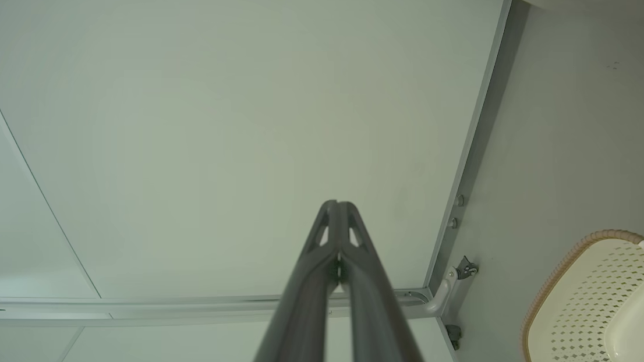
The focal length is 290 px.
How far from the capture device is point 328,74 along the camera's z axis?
66.0 cm

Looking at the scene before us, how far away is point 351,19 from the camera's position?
0.607 m

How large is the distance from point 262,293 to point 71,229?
61.4 centimetres

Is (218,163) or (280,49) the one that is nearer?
(280,49)

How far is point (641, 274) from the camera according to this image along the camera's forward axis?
358mm

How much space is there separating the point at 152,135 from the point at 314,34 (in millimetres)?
461

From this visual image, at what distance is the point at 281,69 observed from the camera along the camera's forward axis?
653 millimetres

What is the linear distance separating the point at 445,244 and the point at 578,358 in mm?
586

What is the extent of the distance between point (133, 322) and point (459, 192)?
1118 mm

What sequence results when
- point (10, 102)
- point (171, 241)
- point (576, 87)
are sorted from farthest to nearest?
1. point (171, 241)
2. point (10, 102)
3. point (576, 87)

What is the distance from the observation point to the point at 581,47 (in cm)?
49.3

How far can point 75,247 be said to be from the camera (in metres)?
0.875

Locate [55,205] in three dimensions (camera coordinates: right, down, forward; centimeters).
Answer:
(-75.2, 6.8, 79.3)

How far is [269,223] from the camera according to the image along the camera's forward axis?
866mm

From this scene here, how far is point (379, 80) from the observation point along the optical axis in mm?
669

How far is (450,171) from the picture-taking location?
0.799 metres

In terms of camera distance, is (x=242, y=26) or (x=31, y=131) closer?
(x=242, y=26)

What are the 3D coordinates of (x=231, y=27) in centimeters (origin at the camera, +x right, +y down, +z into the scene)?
(-19.1, -32.5, 60.8)

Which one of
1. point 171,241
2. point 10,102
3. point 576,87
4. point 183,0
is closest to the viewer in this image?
point 576,87

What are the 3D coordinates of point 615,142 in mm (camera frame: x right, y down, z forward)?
(476, -62, 437)

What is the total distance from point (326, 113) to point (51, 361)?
1.027 m

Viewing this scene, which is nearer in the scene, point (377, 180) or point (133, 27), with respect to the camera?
point (133, 27)

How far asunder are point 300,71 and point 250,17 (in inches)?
5.86
